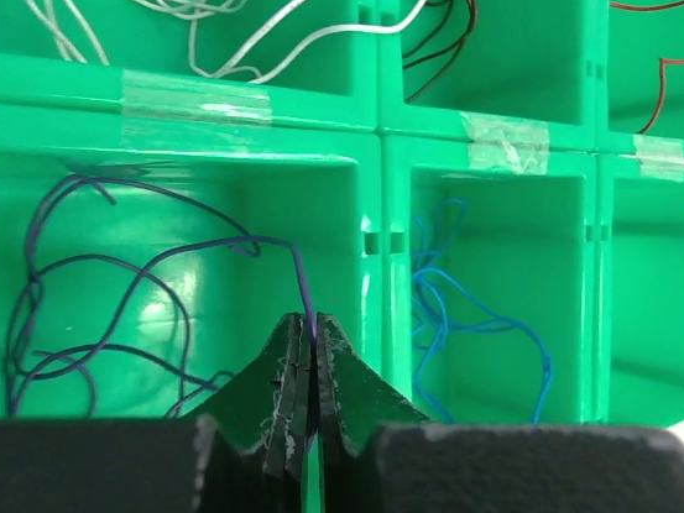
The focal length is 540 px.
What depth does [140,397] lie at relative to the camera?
0.205 metres

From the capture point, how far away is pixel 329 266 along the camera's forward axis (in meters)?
0.181

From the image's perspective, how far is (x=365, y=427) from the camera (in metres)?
0.073

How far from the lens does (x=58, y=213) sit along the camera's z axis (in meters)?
0.185

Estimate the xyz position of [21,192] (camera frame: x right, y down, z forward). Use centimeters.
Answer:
(-11.0, -2.2, 17.7)

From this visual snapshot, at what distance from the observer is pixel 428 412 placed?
295mm

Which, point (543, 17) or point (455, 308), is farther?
point (455, 308)

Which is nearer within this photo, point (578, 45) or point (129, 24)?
point (129, 24)

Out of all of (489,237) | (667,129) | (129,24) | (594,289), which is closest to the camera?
(129,24)

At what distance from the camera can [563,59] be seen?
0.781 feet

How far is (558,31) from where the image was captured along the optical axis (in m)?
0.239

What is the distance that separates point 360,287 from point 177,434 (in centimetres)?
14.1

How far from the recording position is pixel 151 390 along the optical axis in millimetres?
207

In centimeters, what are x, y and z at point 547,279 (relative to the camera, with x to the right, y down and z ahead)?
(9.5, 1.1, 25.1)

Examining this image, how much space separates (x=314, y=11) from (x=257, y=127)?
0.181 ft

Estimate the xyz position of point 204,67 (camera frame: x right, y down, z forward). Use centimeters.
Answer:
(-5.6, -7.7, 21.4)

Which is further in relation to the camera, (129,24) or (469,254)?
(469,254)

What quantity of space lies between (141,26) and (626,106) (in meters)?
0.285

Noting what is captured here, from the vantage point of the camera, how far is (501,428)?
0.033m

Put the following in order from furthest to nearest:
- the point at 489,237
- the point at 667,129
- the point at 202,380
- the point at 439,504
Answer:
the point at 667,129 > the point at 489,237 > the point at 202,380 > the point at 439,504

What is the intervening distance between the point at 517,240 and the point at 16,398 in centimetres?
22.1

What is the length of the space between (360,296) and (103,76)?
96 millimetres
